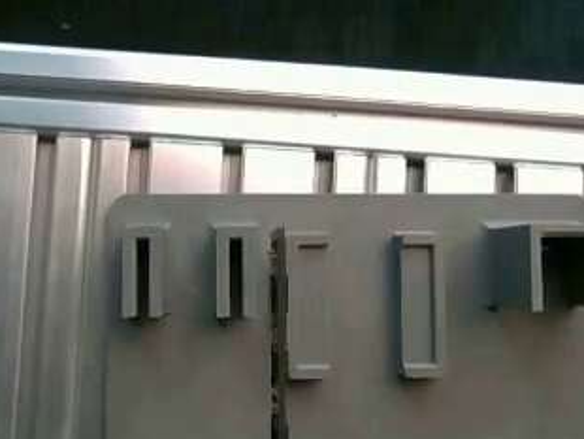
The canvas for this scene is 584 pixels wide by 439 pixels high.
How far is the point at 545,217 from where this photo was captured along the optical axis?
0.32 m

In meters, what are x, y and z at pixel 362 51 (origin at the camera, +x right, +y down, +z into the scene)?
(0.104, -0.252, 1.134)

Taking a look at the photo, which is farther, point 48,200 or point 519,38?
point 519,38

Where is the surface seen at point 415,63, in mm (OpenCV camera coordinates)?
(184, -236, 1143)

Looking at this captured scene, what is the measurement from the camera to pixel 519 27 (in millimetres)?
1168

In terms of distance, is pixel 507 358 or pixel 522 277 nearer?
pixel 522 277

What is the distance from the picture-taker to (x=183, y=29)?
3.627 ft

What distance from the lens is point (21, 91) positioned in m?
0.31

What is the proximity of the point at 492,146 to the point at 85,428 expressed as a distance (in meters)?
0.21

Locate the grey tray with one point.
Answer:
(193, 434)

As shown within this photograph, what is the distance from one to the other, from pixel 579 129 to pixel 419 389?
0.14 meters

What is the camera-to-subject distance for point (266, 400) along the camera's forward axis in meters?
0.31

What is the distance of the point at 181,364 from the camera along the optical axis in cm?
30.3

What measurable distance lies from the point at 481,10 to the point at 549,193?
902 mm

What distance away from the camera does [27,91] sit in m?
0.31

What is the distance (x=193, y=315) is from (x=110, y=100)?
0.326ft

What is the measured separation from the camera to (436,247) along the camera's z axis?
0.31 metres
